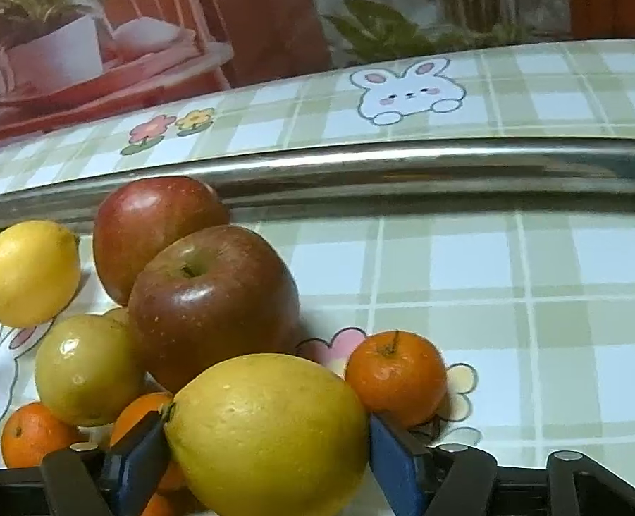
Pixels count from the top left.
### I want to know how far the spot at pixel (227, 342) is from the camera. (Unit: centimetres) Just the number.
17.3

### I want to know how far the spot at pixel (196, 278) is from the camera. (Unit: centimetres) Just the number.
17.9

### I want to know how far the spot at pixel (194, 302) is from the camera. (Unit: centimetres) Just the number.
17.5

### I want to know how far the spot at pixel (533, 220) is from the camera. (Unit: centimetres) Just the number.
22.9

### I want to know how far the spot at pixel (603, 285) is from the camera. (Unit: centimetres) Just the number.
19.5

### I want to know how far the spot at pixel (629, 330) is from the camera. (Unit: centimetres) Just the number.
17.8

